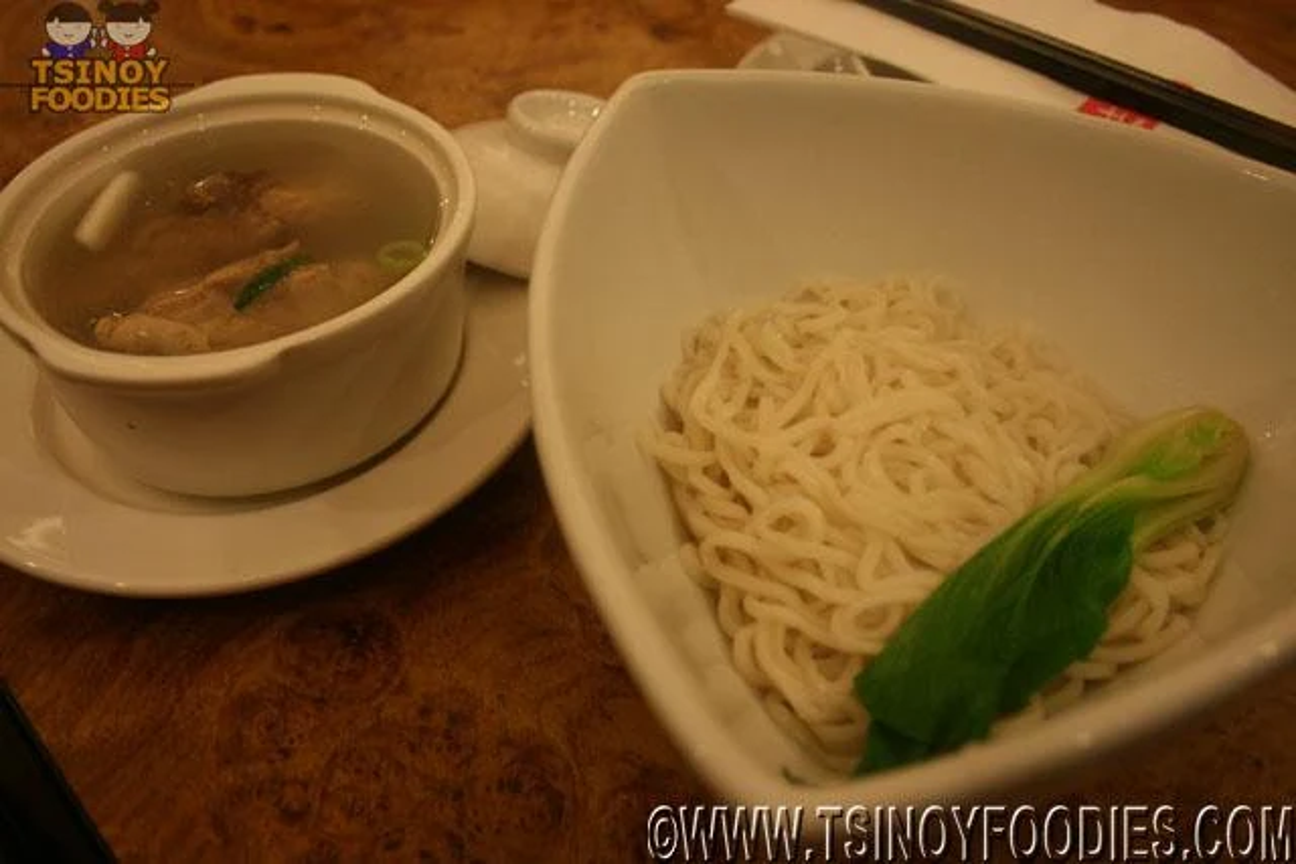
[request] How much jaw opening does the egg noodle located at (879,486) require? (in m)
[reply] About 0.120 m.
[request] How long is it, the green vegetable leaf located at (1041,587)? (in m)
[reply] About 0.108 m.
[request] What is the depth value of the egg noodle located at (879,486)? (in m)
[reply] About 0.378 m.
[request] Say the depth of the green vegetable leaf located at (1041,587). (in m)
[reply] About 0.331 m.
